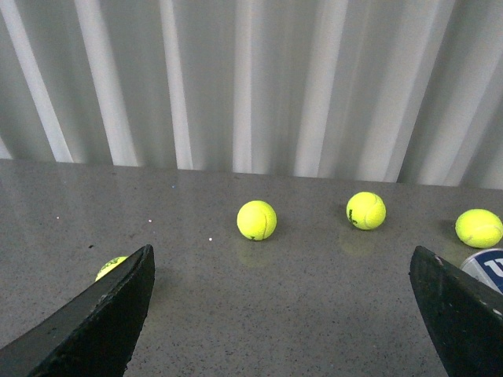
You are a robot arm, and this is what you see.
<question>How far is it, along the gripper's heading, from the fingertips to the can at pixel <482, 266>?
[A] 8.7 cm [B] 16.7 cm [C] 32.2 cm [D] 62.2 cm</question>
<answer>[B]</answer>
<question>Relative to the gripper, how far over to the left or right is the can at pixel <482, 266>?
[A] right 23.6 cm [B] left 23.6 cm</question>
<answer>[A]</answer>
